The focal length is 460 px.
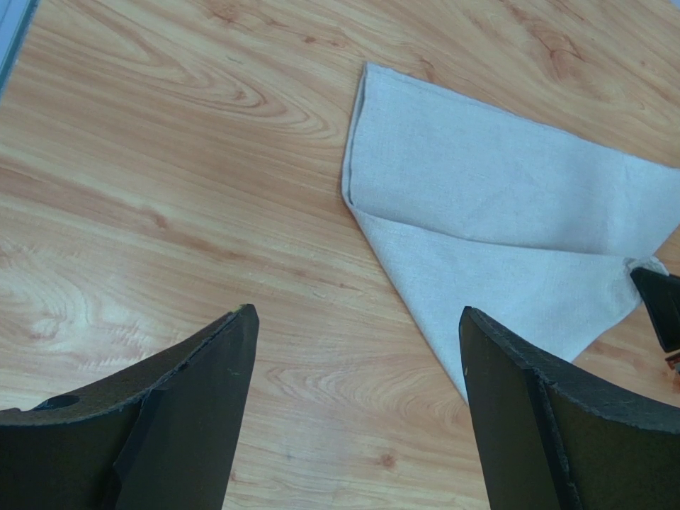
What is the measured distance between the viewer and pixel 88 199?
32.2 cm

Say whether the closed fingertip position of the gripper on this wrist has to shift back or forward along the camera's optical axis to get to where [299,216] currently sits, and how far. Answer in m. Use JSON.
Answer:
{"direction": "forward", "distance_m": 0.226}

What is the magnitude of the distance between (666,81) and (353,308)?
0.491 meters

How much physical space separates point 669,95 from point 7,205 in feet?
2.245

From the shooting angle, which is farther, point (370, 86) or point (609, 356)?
point (609, 356)

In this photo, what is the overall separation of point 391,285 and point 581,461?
33.6 centimetres

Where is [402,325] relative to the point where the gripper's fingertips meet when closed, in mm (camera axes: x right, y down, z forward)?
(50, 42, 256)

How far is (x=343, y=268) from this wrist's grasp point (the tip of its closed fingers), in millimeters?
238

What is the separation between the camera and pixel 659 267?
0.492 m

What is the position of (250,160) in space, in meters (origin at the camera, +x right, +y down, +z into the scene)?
(-0.069, -0.074, 0.362)

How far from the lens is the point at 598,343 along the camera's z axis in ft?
1.606

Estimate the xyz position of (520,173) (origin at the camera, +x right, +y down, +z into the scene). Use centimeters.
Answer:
(18.2, -8.2, 45.3)

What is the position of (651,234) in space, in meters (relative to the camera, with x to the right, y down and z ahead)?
(0.365, -0.025, 0.519)

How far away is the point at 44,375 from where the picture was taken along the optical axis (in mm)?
310

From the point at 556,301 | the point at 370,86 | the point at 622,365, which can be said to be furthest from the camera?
the point at 622,365

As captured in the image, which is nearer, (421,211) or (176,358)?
(176,358)

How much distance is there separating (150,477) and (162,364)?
25mm

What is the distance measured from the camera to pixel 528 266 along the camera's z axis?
45.4cm

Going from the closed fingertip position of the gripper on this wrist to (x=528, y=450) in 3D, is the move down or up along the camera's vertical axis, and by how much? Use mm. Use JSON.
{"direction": "down", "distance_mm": 17}

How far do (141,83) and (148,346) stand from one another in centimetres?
18.8

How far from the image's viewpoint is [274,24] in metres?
0.371

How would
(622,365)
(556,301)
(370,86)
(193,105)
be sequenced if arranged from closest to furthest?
(193,105) → (370,86) → (556,301) → (622,365)

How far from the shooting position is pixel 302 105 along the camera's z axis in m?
0.377

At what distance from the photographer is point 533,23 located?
1.536ft

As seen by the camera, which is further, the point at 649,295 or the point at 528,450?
the point at 649,295

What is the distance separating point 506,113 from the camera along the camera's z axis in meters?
0.448

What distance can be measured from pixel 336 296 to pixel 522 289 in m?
0.196
